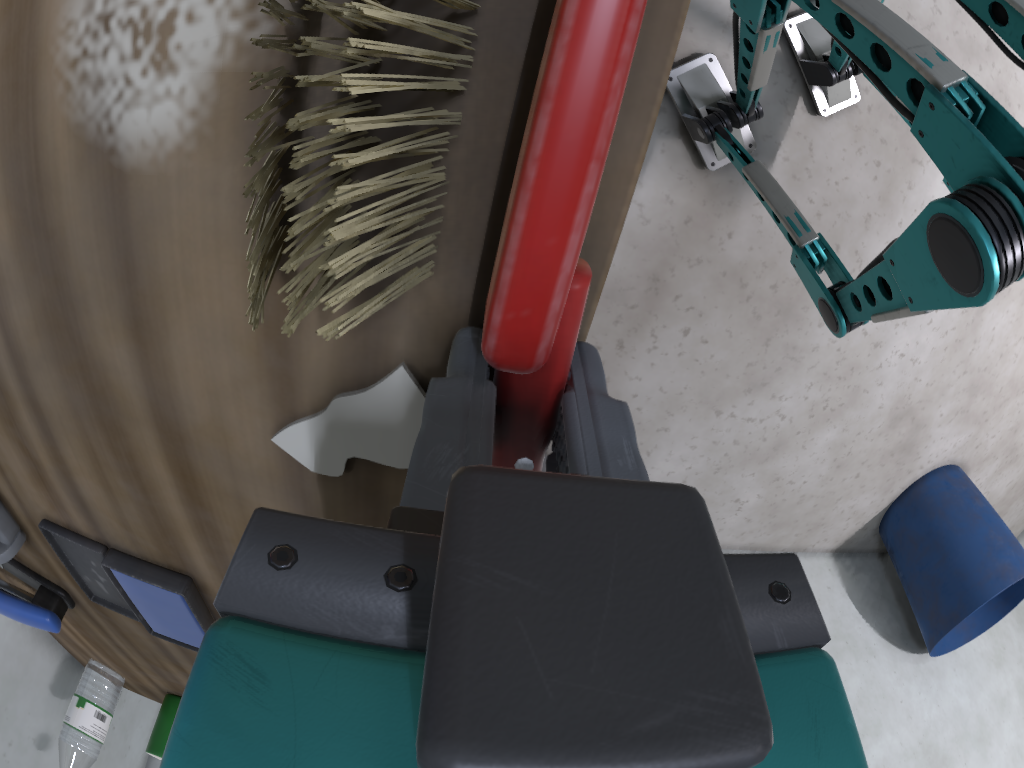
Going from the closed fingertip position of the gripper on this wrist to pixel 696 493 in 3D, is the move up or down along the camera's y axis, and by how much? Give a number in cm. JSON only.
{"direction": "down", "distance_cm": 1.7}

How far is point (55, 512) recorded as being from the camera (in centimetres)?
23.4

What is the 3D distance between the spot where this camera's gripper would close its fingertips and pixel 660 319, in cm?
95.2

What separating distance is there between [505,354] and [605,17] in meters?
0.078

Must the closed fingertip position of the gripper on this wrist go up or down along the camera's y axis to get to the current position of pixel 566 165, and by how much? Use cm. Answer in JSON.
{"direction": "up", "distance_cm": 4.0}

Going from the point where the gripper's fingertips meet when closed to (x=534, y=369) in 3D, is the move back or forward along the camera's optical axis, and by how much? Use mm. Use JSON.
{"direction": "back", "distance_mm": 36}

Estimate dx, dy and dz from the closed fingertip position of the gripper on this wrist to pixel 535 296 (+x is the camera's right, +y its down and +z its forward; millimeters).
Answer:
(2, -15, -49)

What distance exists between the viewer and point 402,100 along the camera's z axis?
0.379 feet

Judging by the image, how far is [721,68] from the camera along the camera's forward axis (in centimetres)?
71.4

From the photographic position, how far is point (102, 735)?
15.04 inches

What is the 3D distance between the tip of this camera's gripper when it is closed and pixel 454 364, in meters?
0.033

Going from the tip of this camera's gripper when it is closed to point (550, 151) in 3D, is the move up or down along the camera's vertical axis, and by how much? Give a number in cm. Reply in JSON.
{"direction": "up", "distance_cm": 4.2}

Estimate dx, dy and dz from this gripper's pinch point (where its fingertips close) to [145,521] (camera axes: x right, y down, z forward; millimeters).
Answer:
(-216, 84, 68)

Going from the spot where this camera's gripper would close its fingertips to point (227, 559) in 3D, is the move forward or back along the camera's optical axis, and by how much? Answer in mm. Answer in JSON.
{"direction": "forward", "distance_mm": 82}

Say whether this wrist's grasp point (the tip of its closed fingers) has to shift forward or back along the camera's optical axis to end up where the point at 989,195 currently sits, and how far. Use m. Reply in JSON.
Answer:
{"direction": "forward", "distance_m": 0.052}

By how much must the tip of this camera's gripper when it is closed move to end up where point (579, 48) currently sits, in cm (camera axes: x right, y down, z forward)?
(1.0, -5.9, -8.0)

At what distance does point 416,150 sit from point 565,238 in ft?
0.139

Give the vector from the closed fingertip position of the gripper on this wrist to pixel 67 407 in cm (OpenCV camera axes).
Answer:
(-22.6, 1.6, 2.1)

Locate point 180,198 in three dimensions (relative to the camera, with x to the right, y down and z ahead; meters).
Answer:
(-0.107, -0.060, 0.128)
